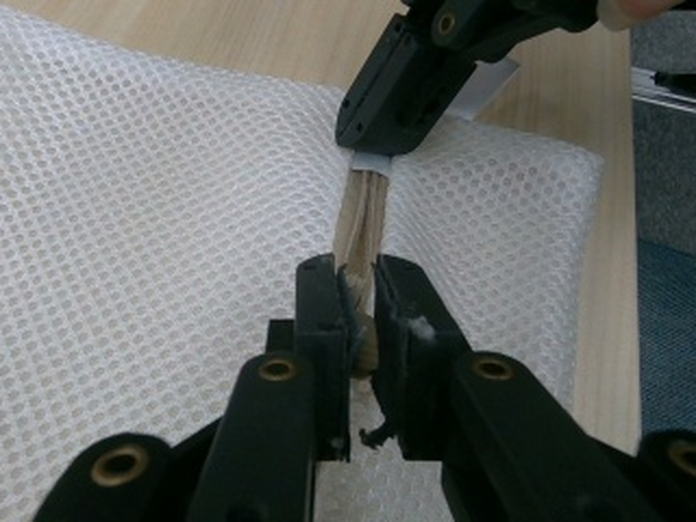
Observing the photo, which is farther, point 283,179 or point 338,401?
point 283,179

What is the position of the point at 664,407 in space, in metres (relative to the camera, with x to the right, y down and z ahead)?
(0.120, 0.056, 0.186)

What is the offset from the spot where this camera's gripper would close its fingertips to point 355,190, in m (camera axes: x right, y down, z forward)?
(0.000, -0.030, 0.039)

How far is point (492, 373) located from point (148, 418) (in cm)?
7.7

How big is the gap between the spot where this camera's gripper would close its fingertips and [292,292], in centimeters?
2.5

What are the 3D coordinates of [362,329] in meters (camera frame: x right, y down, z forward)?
(0.003, 0.013, 0.092)

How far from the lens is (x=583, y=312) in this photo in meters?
0.15

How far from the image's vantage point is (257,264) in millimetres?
142

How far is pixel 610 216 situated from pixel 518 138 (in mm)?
42

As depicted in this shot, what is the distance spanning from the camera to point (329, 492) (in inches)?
3.74

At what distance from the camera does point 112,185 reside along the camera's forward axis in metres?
0.15

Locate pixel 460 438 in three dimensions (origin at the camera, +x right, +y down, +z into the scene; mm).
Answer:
(16, 26, 70)

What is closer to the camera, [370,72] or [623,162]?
[370,72]

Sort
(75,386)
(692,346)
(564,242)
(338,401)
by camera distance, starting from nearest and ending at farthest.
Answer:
(338,401) → (75,386) → (564,242) → (692,346)

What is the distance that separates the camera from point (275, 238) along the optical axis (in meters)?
0.15

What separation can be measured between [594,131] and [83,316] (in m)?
0.18

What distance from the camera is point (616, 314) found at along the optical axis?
15.0 cm

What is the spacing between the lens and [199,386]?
111 millimetres

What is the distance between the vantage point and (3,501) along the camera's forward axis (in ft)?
0.36

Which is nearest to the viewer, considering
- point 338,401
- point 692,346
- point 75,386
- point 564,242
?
point 338,401

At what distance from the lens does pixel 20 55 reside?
6.13 inches

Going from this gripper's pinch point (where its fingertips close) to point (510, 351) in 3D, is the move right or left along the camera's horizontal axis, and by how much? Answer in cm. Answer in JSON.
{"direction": "right", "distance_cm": 4.3}

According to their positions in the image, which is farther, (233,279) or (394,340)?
(233,279)

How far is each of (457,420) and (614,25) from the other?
94 mm

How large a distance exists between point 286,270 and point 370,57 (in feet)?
0.22

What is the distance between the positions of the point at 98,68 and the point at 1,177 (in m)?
0.05

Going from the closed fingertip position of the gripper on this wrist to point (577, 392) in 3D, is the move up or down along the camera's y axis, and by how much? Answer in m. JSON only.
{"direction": "down", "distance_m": 0.030}
